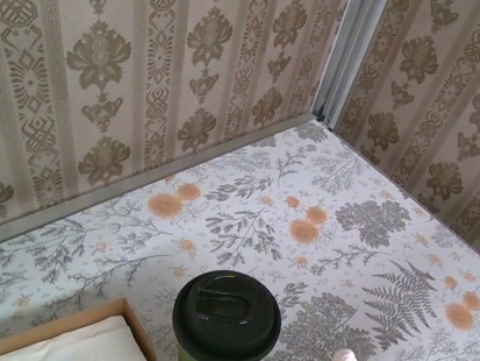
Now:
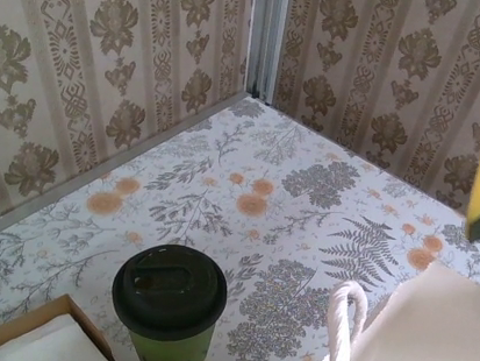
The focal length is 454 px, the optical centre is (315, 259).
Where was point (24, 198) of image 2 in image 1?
[91, 187]
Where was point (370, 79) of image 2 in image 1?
[437, 126]
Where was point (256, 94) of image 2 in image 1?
[321, 118]
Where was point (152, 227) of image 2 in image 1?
[207, 238]
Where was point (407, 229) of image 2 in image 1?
[449, 283]
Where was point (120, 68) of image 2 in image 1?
[204, 78]
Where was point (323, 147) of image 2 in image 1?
[379, 183]
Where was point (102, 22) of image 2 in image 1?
[199, 35]
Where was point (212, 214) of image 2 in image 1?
[264, 235]
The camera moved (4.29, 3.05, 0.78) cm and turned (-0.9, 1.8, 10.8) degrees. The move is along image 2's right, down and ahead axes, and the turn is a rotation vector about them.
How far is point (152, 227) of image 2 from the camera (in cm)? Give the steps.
Same point in image 1: (207, 238)
Lens distortion: small
Corrected for the turn = (207, 238) rotated by (0.9, -1.8, -10.8) degrees = (189, 253)
Disparity in x = 189 - 152 = 37 px
Pixels from centre = 189 - 315 = -126 px
Depth = (focal length * move right - pixels from centre * move ahead) / disparity = (454 * 4.29 - (-126) * 0.78) / 37 = (1947.66 - (-98.28)) / 37 = 2045.94 / 37 = 55.3 cm
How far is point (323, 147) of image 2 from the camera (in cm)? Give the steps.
Same point in image 1: (379, 183)
Lens distortion: small
Corrected for the turn = (379, 183) rotated by (0.9, -1.8, -10.8) degrees = (349, 167)
Disparity in x = 349 - 323 = 26 px
Pixels from centre = 349 - 315 = 34 px
Depth = (focal length * move right - pixels from centre * move ahead) / disparity = (454 * 4.29 - 34 * 0.78) / 26 = (1947.66 - 26.52) / 26 = 1921.14 / 26 = 73.9 cm
